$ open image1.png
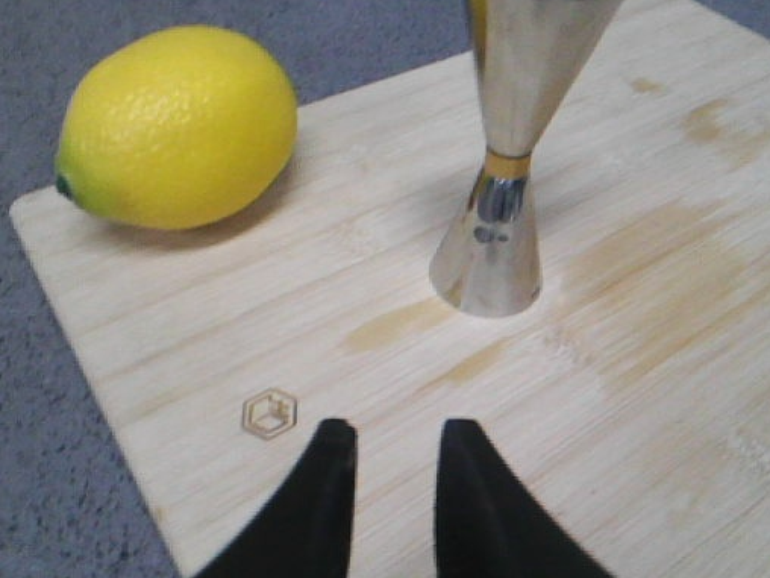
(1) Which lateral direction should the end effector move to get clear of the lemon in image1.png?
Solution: Right
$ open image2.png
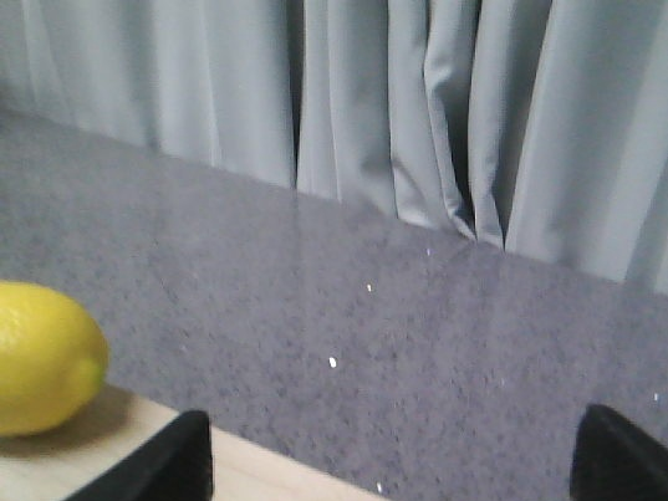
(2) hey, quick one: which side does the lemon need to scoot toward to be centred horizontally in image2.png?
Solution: Right
